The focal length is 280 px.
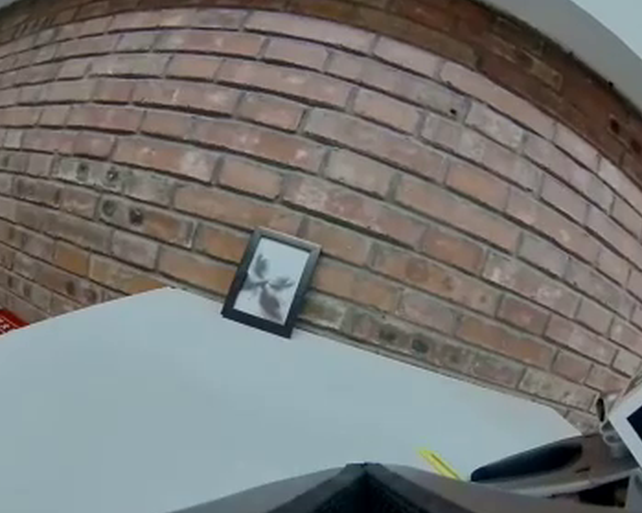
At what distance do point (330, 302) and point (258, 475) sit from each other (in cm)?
31.8

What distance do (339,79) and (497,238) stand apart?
377 mm

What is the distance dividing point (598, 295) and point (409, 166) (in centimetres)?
46.6

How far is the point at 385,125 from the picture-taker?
444 mm

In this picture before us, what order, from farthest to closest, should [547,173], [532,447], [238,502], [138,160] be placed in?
[138,160], [547,173], [532,447], [238,502]

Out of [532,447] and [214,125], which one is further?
[214,125]

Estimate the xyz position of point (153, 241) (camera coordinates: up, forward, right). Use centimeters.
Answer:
(3.6, 48.3, -30.3)

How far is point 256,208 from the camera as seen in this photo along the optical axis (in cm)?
46.4

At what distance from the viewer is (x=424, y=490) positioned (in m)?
0.06

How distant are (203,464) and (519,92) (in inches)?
26.79

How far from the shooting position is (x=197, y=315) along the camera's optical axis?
0.39 metres

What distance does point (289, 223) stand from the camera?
18.08 inches

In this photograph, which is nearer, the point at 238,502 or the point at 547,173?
the point at 238,502

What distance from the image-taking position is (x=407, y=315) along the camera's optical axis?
44.3cm

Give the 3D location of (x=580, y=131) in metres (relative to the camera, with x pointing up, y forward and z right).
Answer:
(0.278, 0.404, 0.485)

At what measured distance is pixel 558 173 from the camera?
41.2 cm

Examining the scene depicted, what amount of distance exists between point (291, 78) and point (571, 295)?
644 millimetres

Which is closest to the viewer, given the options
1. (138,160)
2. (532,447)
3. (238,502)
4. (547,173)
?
(238,502)

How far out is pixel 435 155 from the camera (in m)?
0.44

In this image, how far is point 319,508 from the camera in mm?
60

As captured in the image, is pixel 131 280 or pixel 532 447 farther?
pixel 131 280

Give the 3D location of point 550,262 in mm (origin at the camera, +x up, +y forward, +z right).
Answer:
(10, 415, 418)

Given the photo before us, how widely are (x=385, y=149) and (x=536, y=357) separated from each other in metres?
0.48
